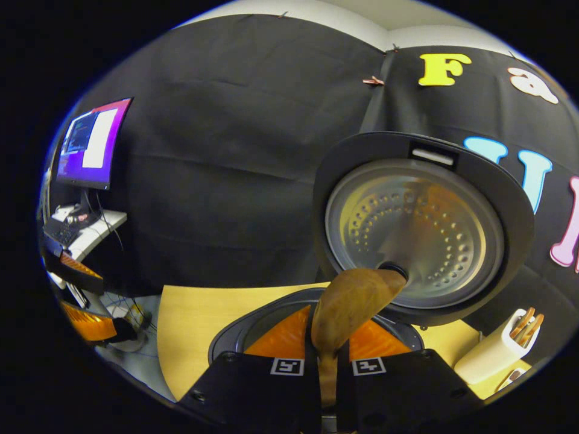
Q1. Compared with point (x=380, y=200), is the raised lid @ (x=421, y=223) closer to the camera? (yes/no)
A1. yes

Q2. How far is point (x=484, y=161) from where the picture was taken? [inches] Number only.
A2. 2.9

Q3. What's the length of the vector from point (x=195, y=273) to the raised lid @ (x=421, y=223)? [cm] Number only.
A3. 111.8

